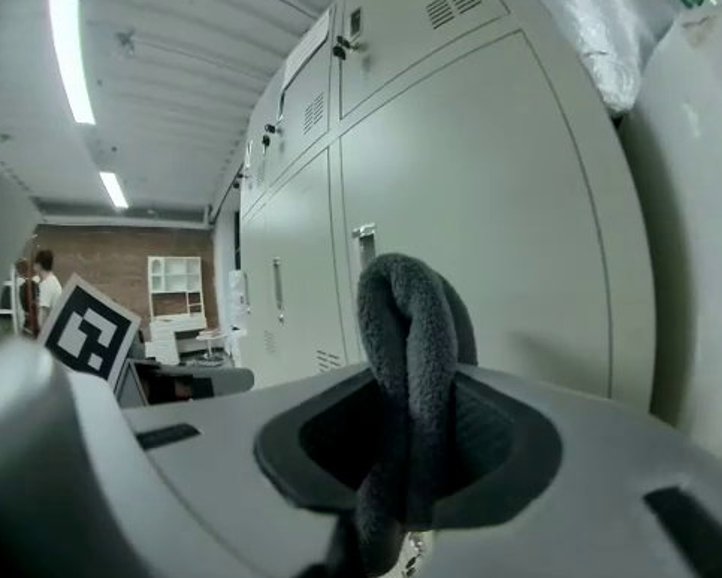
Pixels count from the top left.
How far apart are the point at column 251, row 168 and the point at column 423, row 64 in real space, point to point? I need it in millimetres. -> 649 mm
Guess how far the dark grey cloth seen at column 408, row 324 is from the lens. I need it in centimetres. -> 9.6 cm
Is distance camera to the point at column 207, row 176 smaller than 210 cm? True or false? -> false
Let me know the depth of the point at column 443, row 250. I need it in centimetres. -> 18.4 cm
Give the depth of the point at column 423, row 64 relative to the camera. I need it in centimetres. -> 16.4 cm
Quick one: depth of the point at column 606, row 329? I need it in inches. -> 3.7 in
